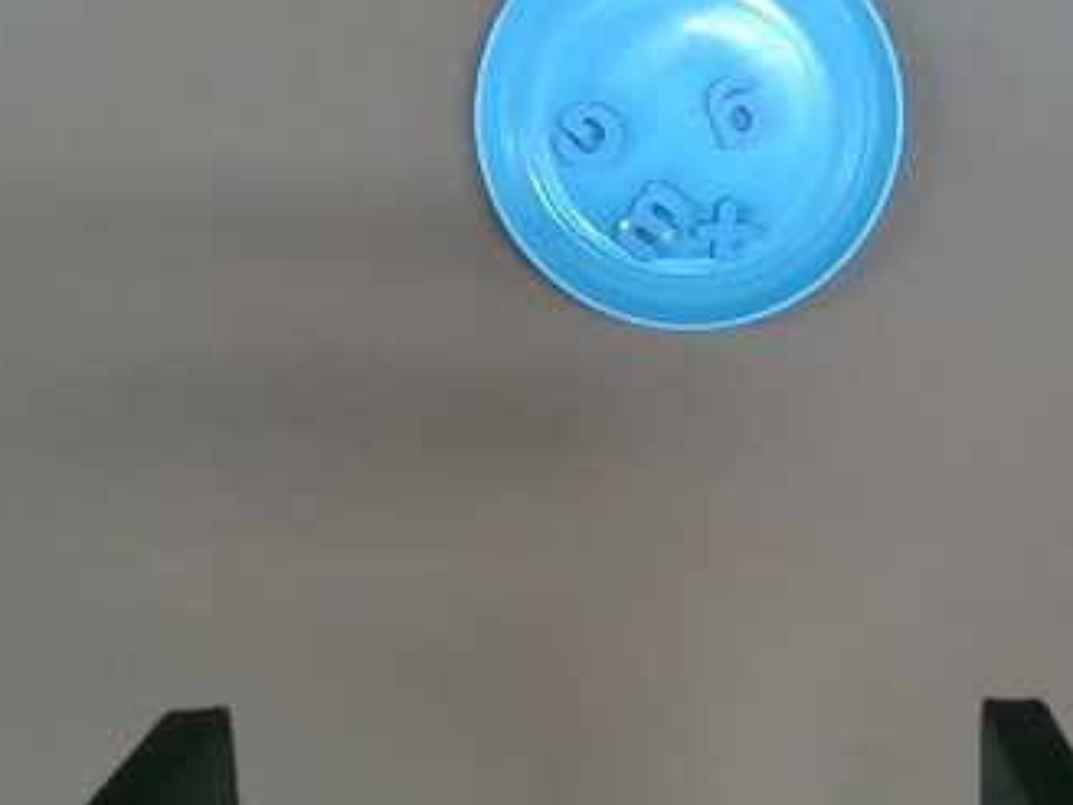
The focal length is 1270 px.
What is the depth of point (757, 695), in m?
0.661
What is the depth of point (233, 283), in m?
0.627
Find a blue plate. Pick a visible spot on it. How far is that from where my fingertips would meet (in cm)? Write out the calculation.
Where the fingertips would meet: at (607, 725), depth ≈ 16.4 cm
Blue plate: at (590, 14), depth ≈ 59.0 cm
Forward = object depth − fingertip depth = 59.0 − 16.4 = 42.6 cm
Right of the fingertips ≈ -3.6 cm
Down from the fingertips ≈ -17.6 cm
Distance = √(forward² + right² + down²) = √(42.6² + (-3.6)² + (-17.6)²) = 46.2 cm
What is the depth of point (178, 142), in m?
0.615
